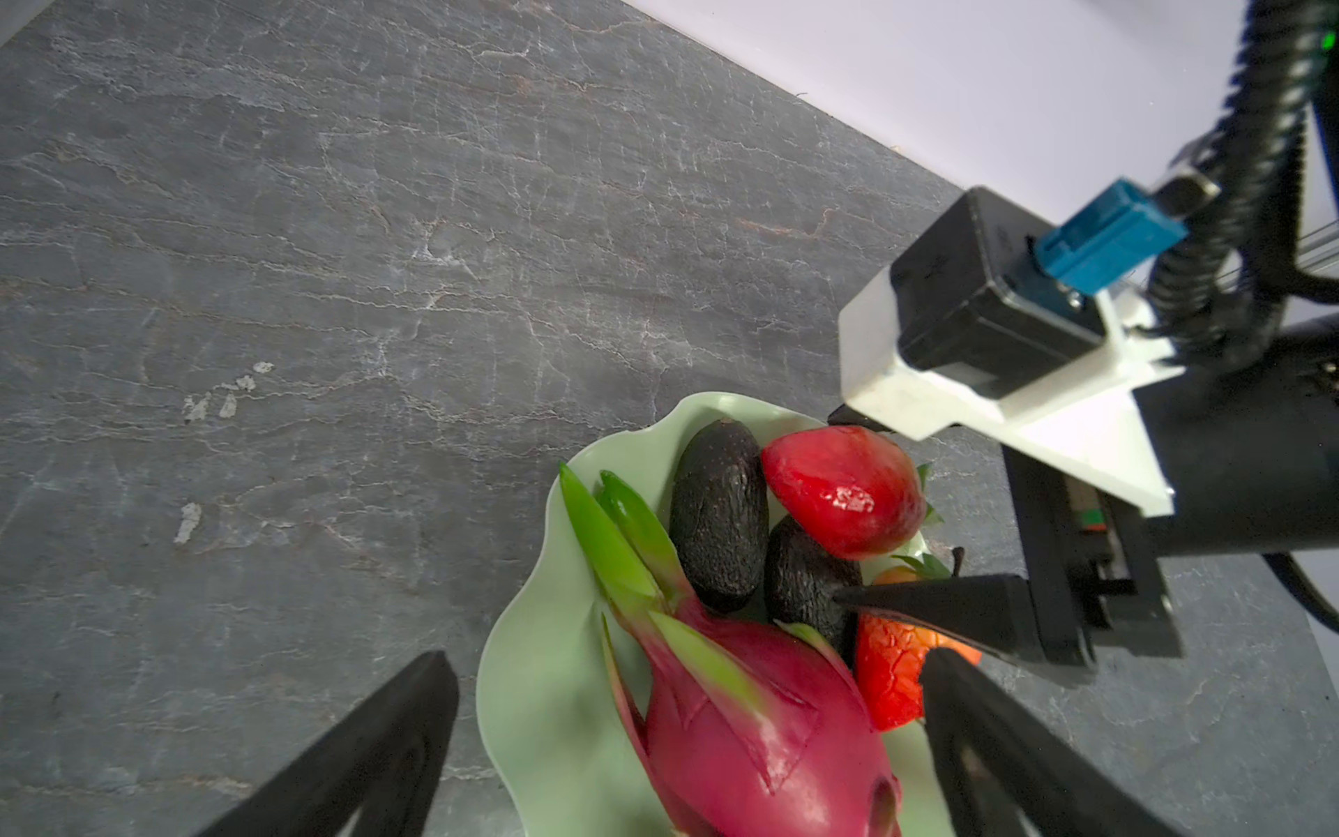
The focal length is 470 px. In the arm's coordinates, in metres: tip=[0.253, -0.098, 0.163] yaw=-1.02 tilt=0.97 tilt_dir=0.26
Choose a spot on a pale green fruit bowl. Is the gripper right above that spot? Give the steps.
Pale green fruit bowl: at (555, 739)
Spot straight below the gripper: (568, 670)
Gap right in the image ≈ -0.004 m
Gap up in the image ≈ -0.020 m
Image right, in the arm's axes = (cos(yaw), sin(yaw)) = (cos(-1.02), sin(-1.02)) = (0.523, -0.852)
Image up, in the arm's axes = (-sin(yaw), cos(yaw)) = (0.852, 0.523)
Move = gap right × image right + gap up × image up = -0.004 × (0.523, -0.852) + (-0.020) × (0.852, 0.523) = (-0.019, -0.007) m
Goal = tip + move = (0.253, -0.098) + (-0.019, -0.007) = (0.234, -0.105) m
Distance to move = √((-0.019)² + (-0.007)²) = 0.02025 m
Lined up (within 0.02 m)? 0.02025 ≥ 0.02, so no
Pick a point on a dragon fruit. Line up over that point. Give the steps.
Dragon fruit: at (755, 736)
Spot straight below the gripper: (568, 670)
Gap right in the image ≈ 0.055 m
Gap up in the image ≈ -0.019 m
Image right, in the arm's axes = (cos(yaw), sin(yaw)) = (cos(-1.02), sin(-1.02)) = (0.523, -0.852)
Image up, in the arm's axes = (-sin(yaw), cos(yaw)) = (0.852, 0.523)
Move = gap right × image right + gap up × image up = 0.055 × (0.523, -0.852) + (-0.019) × (0.852, 0.523) = (0.013, -0.057) m
Goal = tip + move = (0.253, -0.098) + (0.013, -0.057) = (0.266, -0.155) m
Distance to move = √(0.013² + (-0.057)²) = 0.058 m
Lined up before the move (within 0.02 m)? 0.058 ≥ 0.02, so no
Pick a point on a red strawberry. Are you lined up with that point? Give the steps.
Red strawberry: at (844, 478)
Spot straight below the gripper: (568, 670)
Gap right in the image ≈ 0.096 m
Gap up in the image ≈ 0.066 m
Image right, in the arm's axes = (cos(yaw), sin(yaw)) = (cos(-1.02), sin(-1.02)) = (0.523, -0.852)
Image up, in the arm's axes = (-sin(yaw), cos(yaw)) = (0.852, 0.523)
Move = gap right × image right + gap up × image up = 0.096 × (0.523, -0.852) + 0.066 × (0.852, 0.523) = (0.106, -0.047) m
Goal = tip + move = (0.253, -0.098) + (0.106, -0.047) = (0.359, -0.145) m
Distance to move = √(0.106² + (-0.047)²) = 0.116 m
Lined up (within 0.02 m)? 0.116 ≥ 0.02, so no
